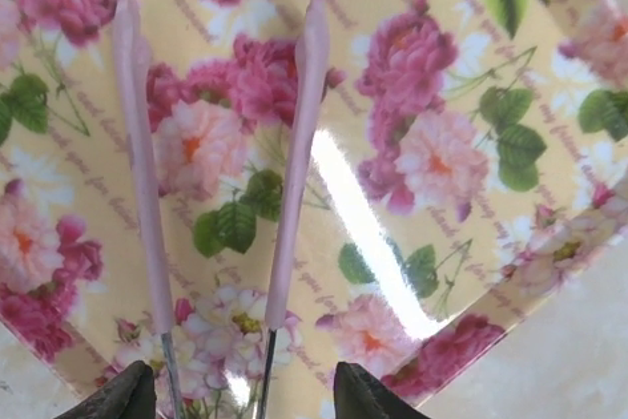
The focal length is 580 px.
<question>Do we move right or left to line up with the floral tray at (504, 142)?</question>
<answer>Confirmed: right.</answer>
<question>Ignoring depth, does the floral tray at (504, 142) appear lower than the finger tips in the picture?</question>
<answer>Nope.</answer>
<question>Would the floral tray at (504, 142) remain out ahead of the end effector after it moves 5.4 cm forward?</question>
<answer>yep</answer>
